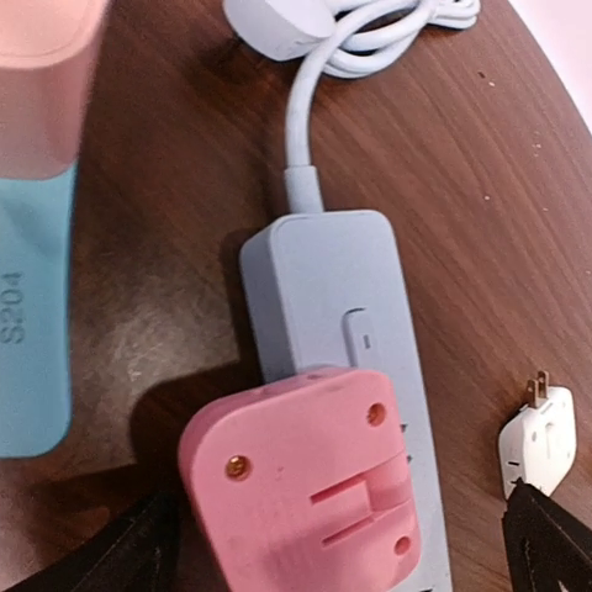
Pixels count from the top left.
[request] Can you tell me which way the gripper should slide sideways to avoid the pink plug located at x=294, y=481?
[reply] right
[request] For reaching the pink plug located at x=294, y=481, does the grey-blue strip located at x=316, y=284 go up or down in the picture?
[reply] down
